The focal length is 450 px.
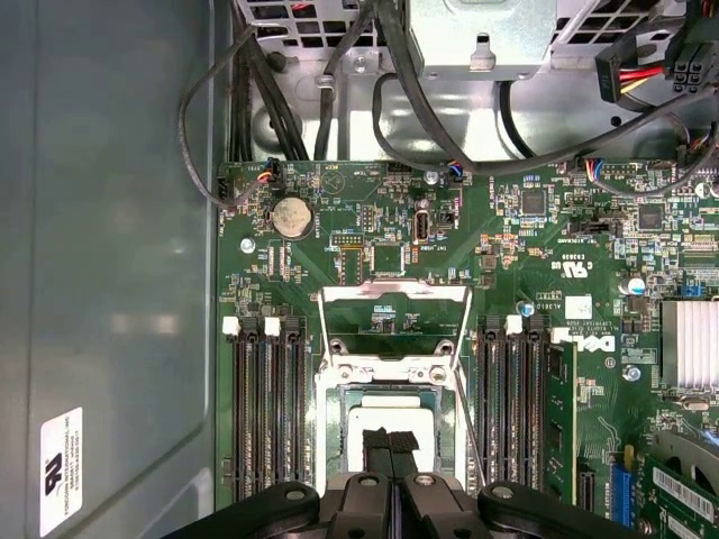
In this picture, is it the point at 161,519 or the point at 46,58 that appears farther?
the point at 161,519

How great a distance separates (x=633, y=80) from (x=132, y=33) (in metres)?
0.200

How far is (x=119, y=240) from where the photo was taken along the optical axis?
0.492 ft

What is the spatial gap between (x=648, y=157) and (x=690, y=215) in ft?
0.123

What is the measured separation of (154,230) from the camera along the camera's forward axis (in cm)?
17.4

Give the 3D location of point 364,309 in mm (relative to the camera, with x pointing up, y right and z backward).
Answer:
(-17, 2, -226)

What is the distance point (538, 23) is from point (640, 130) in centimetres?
12.8

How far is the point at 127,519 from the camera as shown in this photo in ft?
0.505

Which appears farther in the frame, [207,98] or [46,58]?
[207,98]

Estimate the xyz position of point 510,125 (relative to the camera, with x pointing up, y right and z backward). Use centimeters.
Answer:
(7.7, 7.8, -22.8)

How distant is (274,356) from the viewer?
0.225 m

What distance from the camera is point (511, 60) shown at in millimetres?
145

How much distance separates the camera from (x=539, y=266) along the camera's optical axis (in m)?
0.224

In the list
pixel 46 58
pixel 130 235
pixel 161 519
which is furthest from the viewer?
pixel 161 519

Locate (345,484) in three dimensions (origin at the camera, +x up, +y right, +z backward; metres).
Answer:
(-0.052, -0.004, -0.110)

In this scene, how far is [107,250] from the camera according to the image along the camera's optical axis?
143mm

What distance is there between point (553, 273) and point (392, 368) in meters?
0.094

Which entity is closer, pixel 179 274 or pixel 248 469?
pixel 179 274

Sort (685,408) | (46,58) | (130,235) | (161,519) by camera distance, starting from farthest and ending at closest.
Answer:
(685,408), (161,519), (130,235), (46,58)

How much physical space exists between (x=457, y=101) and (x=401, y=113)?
0.031m

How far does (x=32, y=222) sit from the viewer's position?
111 mm

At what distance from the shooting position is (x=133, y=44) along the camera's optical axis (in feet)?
0.517

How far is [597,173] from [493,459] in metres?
0.148
